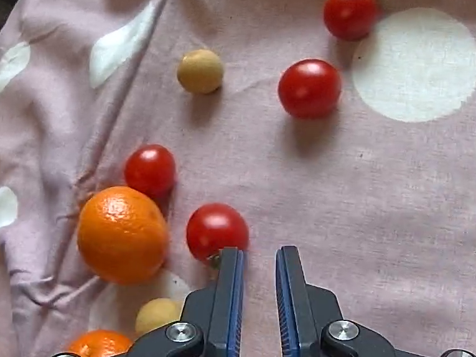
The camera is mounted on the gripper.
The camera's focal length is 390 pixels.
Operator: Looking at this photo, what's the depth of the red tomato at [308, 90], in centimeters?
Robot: Looks like 17.2 centimeters.
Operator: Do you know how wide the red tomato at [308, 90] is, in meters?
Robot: My estimate is 0.029 meters.
